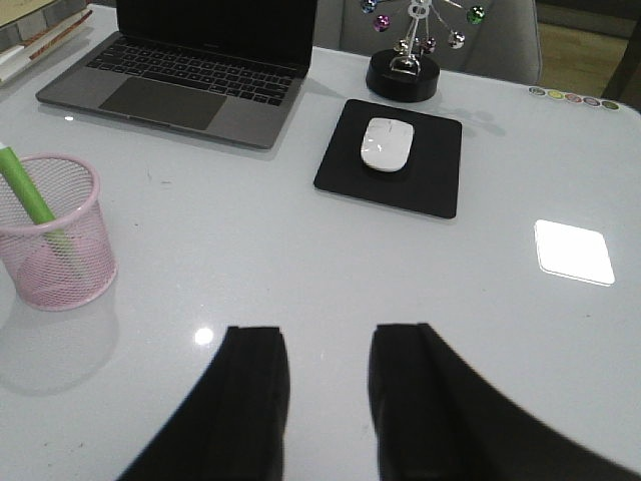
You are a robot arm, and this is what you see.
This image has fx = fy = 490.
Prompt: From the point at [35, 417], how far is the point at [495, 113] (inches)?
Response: 25.9 in

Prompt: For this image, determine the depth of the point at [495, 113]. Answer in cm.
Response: Close to 71.7 cm.

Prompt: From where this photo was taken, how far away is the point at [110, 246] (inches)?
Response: Looks like 18.5 in.

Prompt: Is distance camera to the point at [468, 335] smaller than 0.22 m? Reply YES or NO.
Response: NO

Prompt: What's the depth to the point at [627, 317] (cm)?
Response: It's about 47.1 cm away.

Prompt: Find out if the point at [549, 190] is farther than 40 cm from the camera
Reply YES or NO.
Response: YES

